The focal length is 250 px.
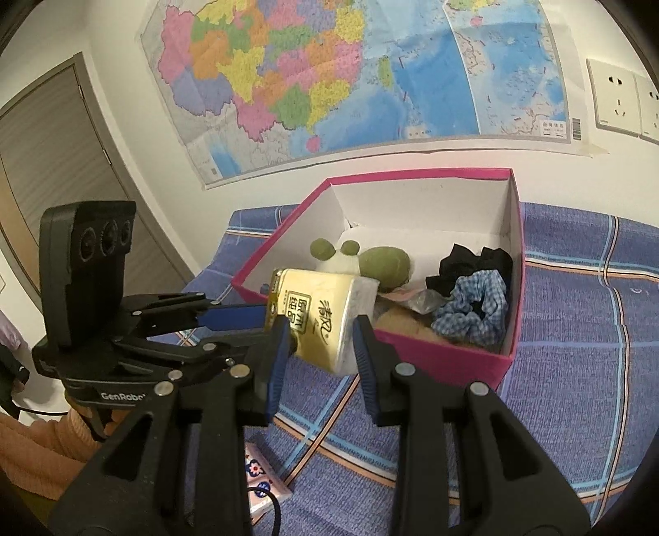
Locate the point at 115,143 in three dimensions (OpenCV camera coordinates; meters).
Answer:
(-1.156, -0.663, 0.974)

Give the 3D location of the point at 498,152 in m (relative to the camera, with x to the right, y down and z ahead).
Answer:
(0.232, -0.139, 0.247)

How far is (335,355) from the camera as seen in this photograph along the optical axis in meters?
0.123

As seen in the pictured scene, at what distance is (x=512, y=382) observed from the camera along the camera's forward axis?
167 mm

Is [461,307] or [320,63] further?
[320,63]

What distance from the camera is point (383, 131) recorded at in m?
0.328

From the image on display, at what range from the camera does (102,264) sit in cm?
11.2

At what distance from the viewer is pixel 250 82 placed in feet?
1.258

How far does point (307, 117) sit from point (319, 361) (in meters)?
0.389

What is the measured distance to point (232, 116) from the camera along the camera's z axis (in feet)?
1.552

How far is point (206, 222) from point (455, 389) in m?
1.037

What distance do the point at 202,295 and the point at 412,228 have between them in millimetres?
323

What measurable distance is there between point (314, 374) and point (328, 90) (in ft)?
1.292

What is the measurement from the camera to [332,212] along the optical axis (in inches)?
16.86

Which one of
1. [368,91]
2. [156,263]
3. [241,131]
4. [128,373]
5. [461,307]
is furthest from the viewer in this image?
[156,263]

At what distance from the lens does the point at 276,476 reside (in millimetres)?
174

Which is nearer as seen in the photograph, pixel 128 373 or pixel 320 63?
pixel 128 373

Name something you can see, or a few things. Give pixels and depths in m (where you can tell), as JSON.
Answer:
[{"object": "blue checked scrunchie", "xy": [474, 307], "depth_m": 0.208}, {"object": "blue plaid bedcover", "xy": [577, 371]}, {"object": "floral tissue pack", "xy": [264, 487]}, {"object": "box", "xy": [449, 351], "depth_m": 0.135}]
